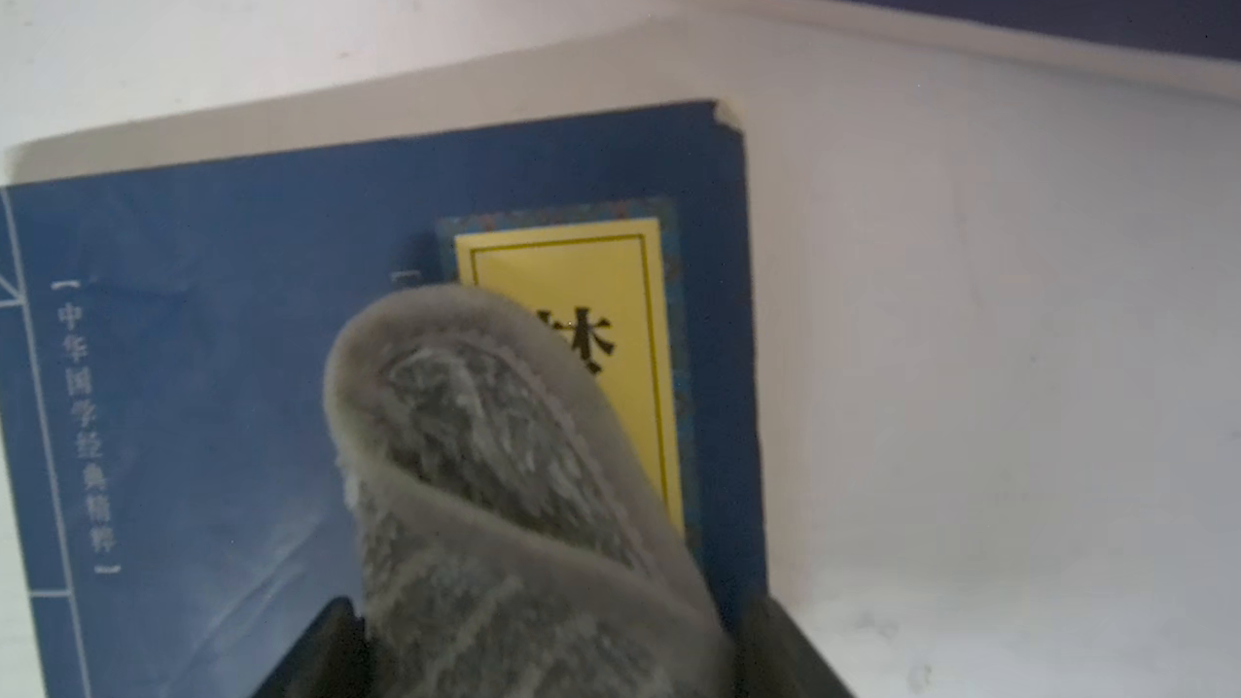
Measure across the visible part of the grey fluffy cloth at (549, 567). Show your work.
Real size: about 4.6 cm
Endpoints: (365, 577), (691, 560)
Apparent size = sqrt((691 - 365)^2 + (577 - 560)^2) = 326 px
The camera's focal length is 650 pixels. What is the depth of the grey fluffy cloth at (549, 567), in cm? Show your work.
Depth = focal length * real size / apparent size = 650 * 4.6 / 326 = 9.2 cm
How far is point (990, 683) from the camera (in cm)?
10.6
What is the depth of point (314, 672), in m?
0.078
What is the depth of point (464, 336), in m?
0.095
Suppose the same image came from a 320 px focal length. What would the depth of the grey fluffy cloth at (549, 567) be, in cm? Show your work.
Depth = focal length * real size / apparent size = 320 * 4.6 / 326 = 4.5 cm
